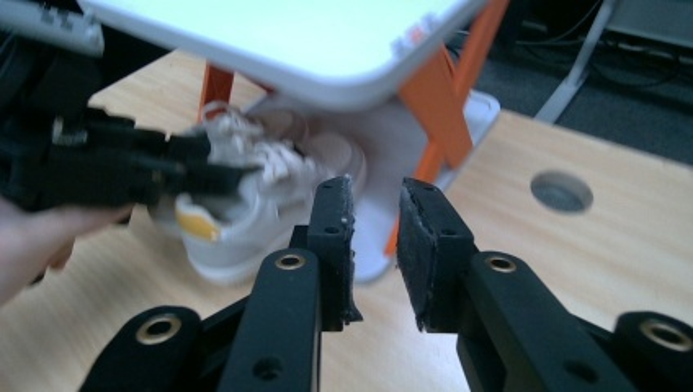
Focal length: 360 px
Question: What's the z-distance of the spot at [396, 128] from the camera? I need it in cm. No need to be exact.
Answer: 36 centimeters.

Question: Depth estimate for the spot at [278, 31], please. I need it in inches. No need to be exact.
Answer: 7 inches.

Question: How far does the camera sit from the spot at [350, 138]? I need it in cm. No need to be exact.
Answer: 36 centimeters.

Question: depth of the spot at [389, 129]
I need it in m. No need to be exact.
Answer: 0.36 meters.

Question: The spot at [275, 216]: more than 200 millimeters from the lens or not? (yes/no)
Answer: Yes.

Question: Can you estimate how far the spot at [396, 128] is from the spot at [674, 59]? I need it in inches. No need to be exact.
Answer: 72 inches.

